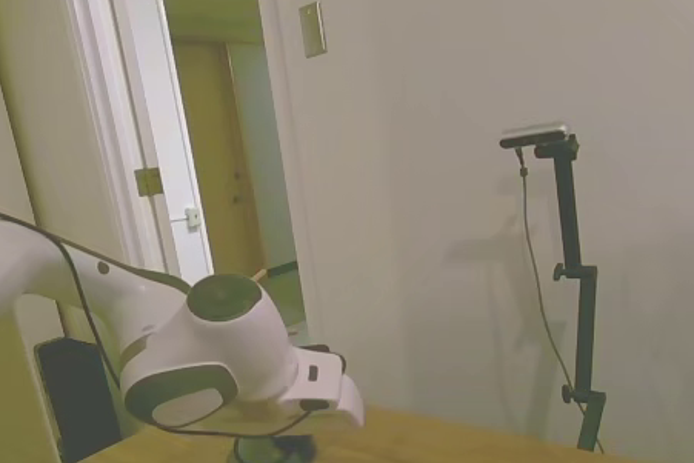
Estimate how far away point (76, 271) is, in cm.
59.0
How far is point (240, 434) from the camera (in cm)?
75.8
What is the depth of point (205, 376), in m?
0.58
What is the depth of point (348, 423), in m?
0.73
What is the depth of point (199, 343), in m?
0.58
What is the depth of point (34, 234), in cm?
54.0
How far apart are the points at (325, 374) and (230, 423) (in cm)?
14.6
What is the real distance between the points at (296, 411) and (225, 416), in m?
0.10
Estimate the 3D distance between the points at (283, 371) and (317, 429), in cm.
13.1
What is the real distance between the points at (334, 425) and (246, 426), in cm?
10.9
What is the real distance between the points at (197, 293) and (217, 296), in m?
0.02
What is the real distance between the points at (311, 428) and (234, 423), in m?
0.09
